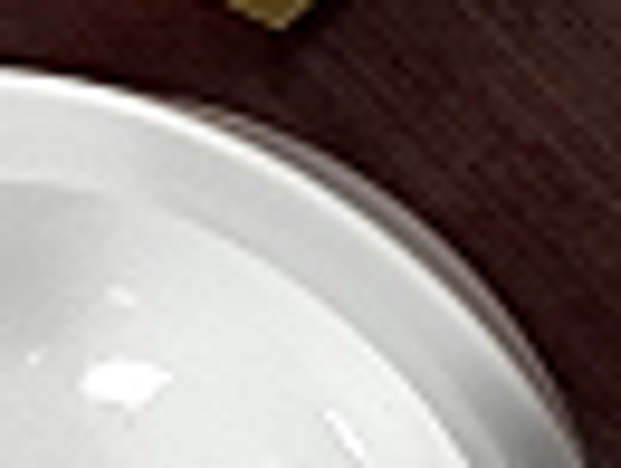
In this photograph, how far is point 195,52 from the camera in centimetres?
100.9

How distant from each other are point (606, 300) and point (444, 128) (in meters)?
0.245

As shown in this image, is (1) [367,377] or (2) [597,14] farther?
(2) [597,14]

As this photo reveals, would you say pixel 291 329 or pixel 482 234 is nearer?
pixel 291 329

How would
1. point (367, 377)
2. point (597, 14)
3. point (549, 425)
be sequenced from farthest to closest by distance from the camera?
1. point (597, 14)
2. point (367, 377)
3. point (549, 425)

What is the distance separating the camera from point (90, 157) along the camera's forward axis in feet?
0.597

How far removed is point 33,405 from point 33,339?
0.048 ft

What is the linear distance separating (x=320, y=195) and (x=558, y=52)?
28.98 inches

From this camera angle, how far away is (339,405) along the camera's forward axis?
0.194m

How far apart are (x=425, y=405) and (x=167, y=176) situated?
7.1 cm

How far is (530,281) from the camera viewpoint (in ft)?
2.882

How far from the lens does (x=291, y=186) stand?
0.174 metres

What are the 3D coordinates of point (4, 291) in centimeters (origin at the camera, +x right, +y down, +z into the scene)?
(-6.5, 1.3, 19.6)

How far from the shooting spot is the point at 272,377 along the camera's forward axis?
19.7 cm

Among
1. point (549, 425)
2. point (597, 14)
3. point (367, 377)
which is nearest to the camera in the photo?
point (549, 425)

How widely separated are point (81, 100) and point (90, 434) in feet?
0.242

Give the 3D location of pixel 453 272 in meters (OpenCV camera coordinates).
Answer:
(0.029, 0.008, 0.172)

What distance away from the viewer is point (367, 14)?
0.922 meters

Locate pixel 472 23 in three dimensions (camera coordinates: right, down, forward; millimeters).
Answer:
(168, -216, 877)

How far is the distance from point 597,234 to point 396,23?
11.95 inches

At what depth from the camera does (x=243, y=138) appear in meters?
0.175

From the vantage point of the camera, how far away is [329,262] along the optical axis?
0.175 meters

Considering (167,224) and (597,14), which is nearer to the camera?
(167,224)
